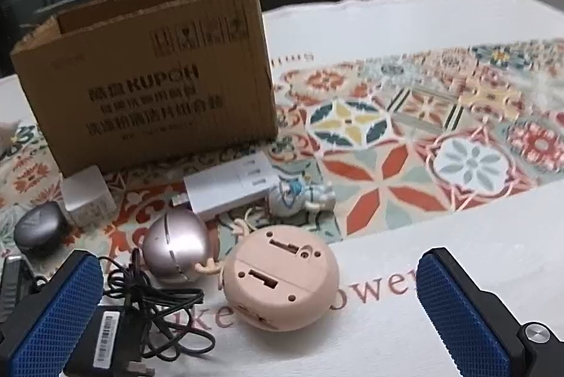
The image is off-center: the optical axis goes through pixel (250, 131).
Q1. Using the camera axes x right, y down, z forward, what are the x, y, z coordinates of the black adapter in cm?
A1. (-8.6, 11.8, 18.3)

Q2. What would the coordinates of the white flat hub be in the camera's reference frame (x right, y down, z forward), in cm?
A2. (-2.1, 3.8, 30.5)

